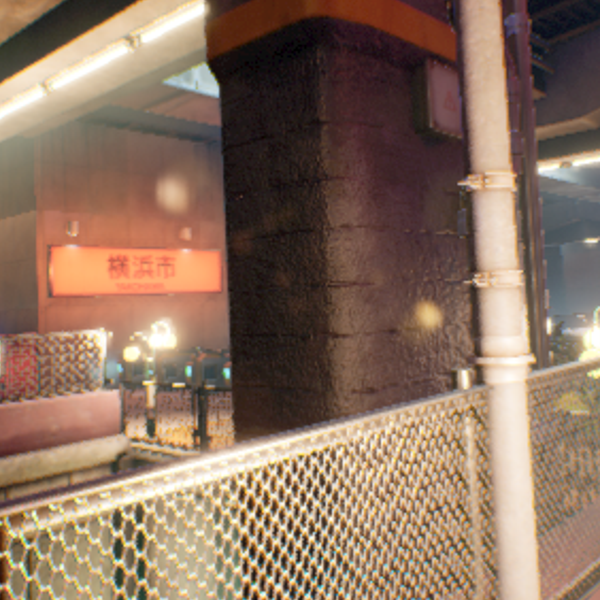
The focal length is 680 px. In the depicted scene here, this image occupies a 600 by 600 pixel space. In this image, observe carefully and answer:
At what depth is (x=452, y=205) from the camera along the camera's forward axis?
601 cm

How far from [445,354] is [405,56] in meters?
2.53

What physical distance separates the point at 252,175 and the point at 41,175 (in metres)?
17.7

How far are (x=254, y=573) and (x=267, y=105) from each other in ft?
12.5

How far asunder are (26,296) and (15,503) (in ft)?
71.6

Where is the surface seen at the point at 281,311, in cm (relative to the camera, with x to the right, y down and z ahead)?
(-14, 7, 539)

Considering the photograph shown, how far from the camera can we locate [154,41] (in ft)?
30.3

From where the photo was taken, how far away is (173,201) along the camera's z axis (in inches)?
975

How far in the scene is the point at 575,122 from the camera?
56.2 feet

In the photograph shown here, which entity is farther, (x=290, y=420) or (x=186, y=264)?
(x=186, y=264)

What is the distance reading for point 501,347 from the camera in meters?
2.92

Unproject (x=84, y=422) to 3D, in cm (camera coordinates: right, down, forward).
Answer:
(-416, 231, 1344)

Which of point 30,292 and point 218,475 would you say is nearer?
point 218,475

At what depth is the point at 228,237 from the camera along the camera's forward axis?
5.82m

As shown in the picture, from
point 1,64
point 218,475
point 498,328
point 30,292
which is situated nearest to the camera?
point 218,475

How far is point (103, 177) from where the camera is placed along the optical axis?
2278 centimetres

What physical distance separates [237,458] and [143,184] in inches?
907

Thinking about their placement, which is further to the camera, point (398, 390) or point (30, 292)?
point (30, 292)

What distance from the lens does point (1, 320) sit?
2310 centimetres

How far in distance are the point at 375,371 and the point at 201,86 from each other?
1274 cm

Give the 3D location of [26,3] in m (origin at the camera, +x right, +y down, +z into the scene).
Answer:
(-3.76, -4.12, 9.28)

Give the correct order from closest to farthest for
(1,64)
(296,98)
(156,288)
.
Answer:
1. (296,98)
2. (1,64)
3. (156,288)

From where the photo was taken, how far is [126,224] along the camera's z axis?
23.4m
